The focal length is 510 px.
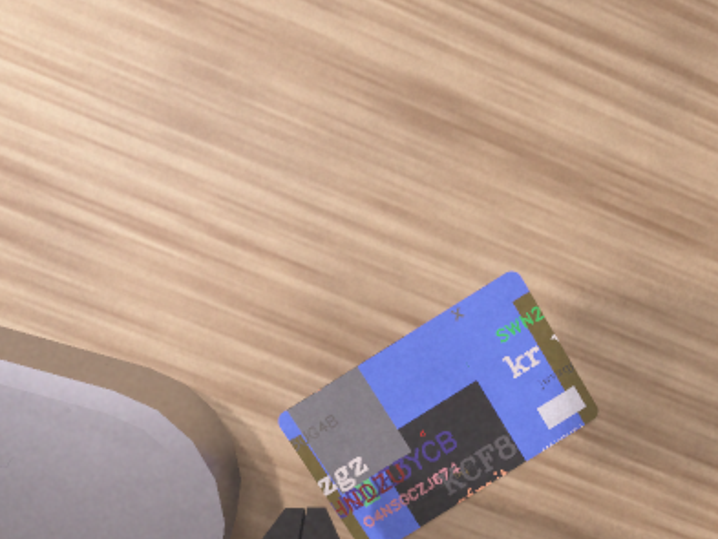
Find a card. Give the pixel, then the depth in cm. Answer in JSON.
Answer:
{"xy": [439, 413], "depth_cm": 15.5}

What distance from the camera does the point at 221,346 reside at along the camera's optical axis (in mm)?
151

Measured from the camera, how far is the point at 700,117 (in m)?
0.159

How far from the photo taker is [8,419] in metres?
0.144

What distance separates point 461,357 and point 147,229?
0.101m

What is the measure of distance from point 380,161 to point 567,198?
57mm

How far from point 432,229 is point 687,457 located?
0.110 m

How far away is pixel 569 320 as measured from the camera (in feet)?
0.519

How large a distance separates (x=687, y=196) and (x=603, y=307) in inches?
1.65

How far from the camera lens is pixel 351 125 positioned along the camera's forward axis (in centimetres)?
15.2

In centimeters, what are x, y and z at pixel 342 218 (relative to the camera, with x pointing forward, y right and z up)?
(15.3, -0.5, 1.5)

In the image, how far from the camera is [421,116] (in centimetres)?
15.3

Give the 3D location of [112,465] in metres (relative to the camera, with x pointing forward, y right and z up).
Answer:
(0.147, -0.073, -0.058)

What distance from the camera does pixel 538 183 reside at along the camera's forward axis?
0.513 feet

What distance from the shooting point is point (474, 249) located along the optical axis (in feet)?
0.510
